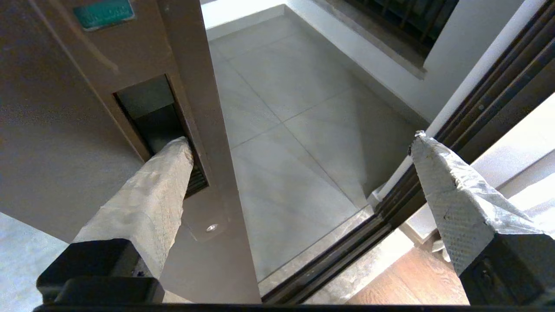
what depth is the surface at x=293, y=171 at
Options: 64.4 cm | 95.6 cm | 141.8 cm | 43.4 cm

141.8 cm

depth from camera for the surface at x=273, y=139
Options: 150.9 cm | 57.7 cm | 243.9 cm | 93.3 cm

150.9 cm

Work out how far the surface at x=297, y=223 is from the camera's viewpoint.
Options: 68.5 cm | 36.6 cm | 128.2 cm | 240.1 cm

128.2 cm

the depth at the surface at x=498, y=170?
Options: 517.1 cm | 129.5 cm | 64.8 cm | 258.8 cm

64.8 cm

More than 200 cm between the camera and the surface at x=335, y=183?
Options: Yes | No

No

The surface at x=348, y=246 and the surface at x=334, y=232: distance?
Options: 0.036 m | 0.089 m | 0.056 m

0.089 m

